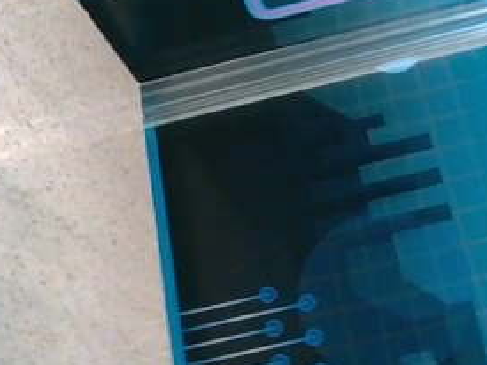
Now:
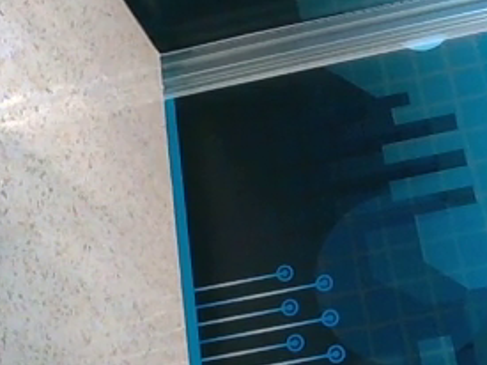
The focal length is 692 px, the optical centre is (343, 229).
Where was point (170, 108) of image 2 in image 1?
[151, 137]
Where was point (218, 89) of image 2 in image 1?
[198, 116]
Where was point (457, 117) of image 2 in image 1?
[432, 137]
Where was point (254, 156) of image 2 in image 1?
[234, 181]
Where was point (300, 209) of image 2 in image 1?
[281, 231]
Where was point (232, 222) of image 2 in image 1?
[215, 246]
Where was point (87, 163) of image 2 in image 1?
[69, 194]
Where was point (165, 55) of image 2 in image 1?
[145, 85]
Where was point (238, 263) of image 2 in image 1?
[221, 286]
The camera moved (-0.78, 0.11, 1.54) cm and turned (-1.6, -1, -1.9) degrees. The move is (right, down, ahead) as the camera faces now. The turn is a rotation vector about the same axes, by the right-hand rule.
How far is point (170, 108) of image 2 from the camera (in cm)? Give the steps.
Same point in image 1: (151, 137)
Lens distortion: small
Corrected for the turn = (151, 137) rotated by (1.6, 1, 1.9) degrees = (167, 112)
Parallax in y = 112 - 108 = 4 px, too small to triangulate
Estimated depth ≈ 77.6 cm
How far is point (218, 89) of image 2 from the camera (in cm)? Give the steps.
Same point in image 1: (198, 116)
Lens distortion: small
Corrected for the turn = (198, 116) rotated by (1.6, 1, 1.9) degrees = (214, 92)
Parallax in x = 214 - 218 = -4 px, too small to triangulate
Estimated depth ≈ 79.2 cm
